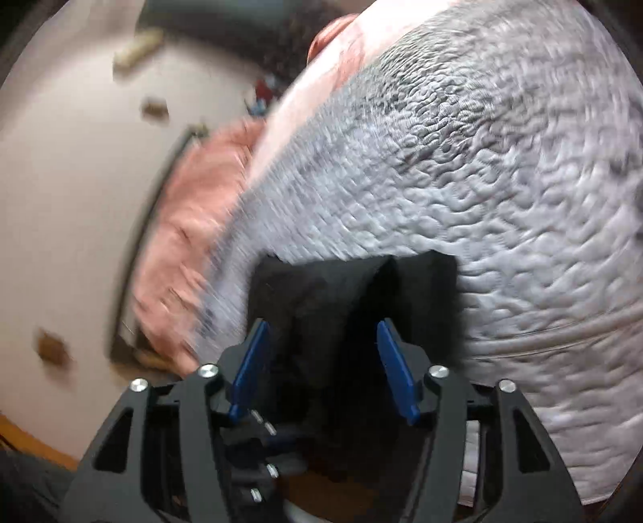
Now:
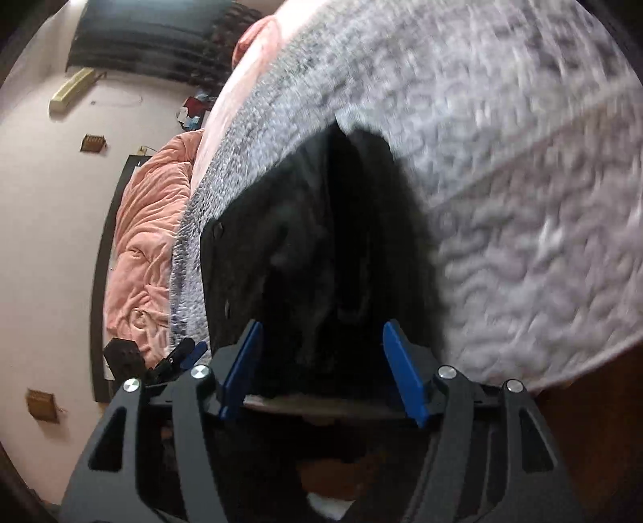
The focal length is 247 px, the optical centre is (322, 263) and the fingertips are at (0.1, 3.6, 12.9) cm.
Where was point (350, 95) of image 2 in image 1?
[436, 175]
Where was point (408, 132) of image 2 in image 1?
[483, 259]
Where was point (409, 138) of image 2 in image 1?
[482, 266]
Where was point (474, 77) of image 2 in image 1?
[571, 224]
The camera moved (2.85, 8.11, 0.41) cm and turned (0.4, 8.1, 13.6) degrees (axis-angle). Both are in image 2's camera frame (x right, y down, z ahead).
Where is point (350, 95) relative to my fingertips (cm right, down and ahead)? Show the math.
In image 1: (436, 175)
Lens distortion: too large to triangulate
Estimated depth ≈ 23.5 cm
Right of the camera ≈ 3.2 cm
Down from the camera ≈ -19.2 cm
Offset = (right, down, depth) - fingertips = (3.2, -19.2, 23.5) - (0.1, 3.6, 12.9) = (3.1, -22.8, 10.6) cm
Between the fingers? no
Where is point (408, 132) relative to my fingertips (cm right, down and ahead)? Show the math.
In image 1: (483, 259)
Lens distortion: too large to triangulate
Estimated depth ≈ 18.6 cm
Right of the camera ≈ 7.5 cm
Down from the camera ≈ -11.5 cm
Offset = (right, down, depth) - fingertips = (7.5, -11.5, 18.6) - (0.1, 3.6, 12.9) = (7.4, -15.1, 5.7) cm
Between the fingers? no
